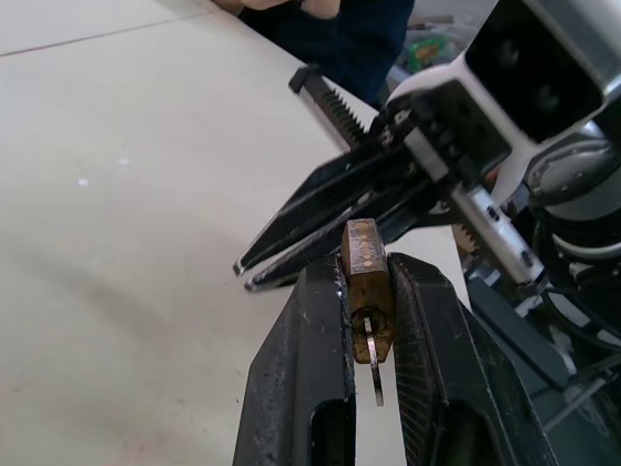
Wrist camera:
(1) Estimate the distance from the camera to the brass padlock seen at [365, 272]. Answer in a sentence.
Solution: Relative to the camera, the brass padlock seen at [365, 272] sits at a depth of 0.091 m.
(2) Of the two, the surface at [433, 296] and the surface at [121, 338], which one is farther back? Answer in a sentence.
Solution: Looking at the surface at [433, 296] and the surface at [121, 338], the one further back is the surface at [121, 338].
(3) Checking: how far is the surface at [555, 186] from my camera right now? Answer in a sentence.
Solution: Relative to the camera, the surface at [555, 186] sits at a depth of 0.239 m.
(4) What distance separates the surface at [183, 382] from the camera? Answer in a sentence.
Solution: Seen from the camera, the surface at [183, 382] lies at a depth of 0.173 m.
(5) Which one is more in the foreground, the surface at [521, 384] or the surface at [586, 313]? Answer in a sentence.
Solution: In the comparison between the surface at [521, 384] and the surface at [586, 313], the closer to the camera is the surface at [521, 384].
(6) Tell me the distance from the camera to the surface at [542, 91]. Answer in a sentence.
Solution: The surface at [542, 91] has a depth from the camera of 0.120 m.
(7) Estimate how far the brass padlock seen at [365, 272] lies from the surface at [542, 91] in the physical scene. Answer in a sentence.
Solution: The actual distance between the surface at [542, 91] and the brass padlock seen at [365, 272] is close to 0.078 m.
